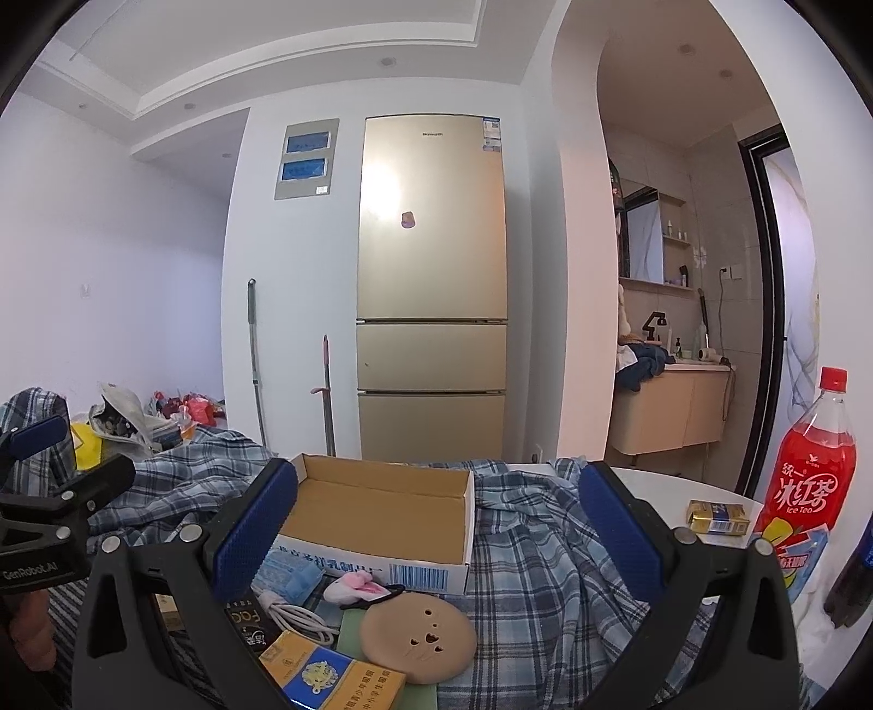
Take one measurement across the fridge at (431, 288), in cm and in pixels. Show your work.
Real size ≈ 50.9 cm
Opposite edges: (358, 288), (506, 288)
Size in pixels = 506 − 358 = 148 px
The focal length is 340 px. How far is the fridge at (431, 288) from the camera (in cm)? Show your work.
Depth = focal length × real size / size in pixels = 340 × 50.9 / 148 = 116.9 cm
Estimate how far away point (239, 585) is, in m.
0.060
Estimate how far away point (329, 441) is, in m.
1.352
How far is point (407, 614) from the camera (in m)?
0.190
